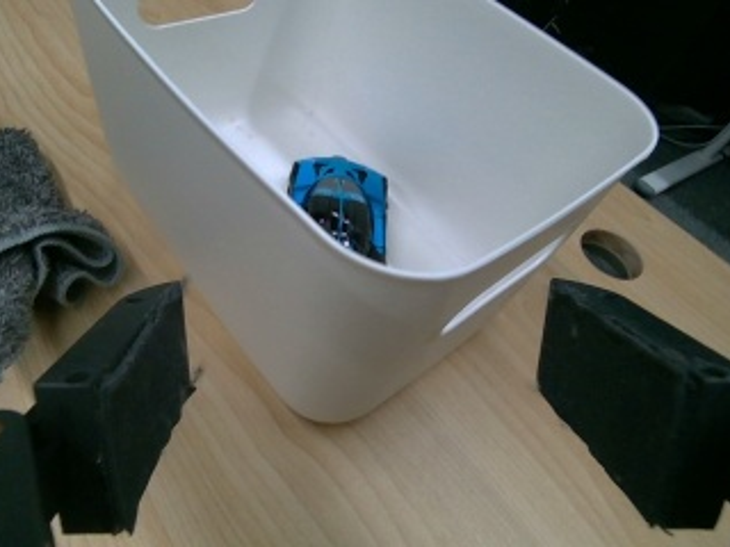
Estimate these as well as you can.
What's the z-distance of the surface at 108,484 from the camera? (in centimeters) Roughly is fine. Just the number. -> 6
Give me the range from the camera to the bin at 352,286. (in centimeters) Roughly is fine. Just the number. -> 15
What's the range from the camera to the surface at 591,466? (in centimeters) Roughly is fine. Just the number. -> 29
